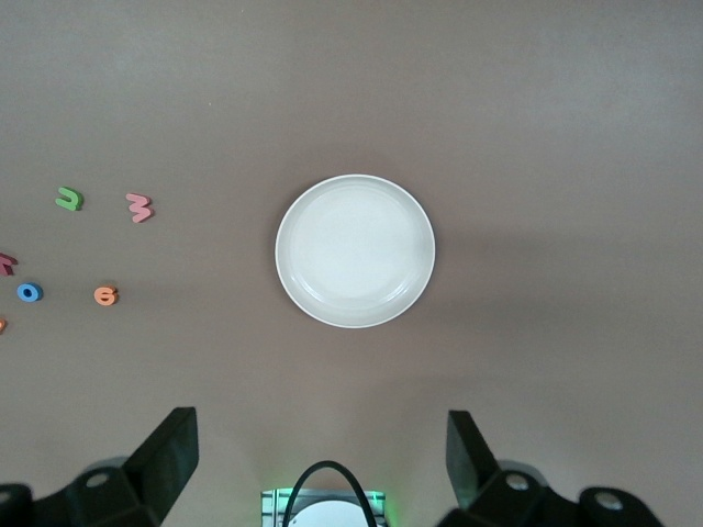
**Tell me the distance between the beige plate at (x=356, y=250) and the spot at (x=604, y=390). [cm]**
43.3 cm.

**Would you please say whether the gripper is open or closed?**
It is open.

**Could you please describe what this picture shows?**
A round white plate sits on a plain greyish-brown surface, with small colourful letter-shaped pieces to the left and dark gripper fingers at the bottom edge on either side of a pale object with a black curved band.

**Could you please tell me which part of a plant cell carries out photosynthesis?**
The chloroplast

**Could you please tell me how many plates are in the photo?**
There is one plate.

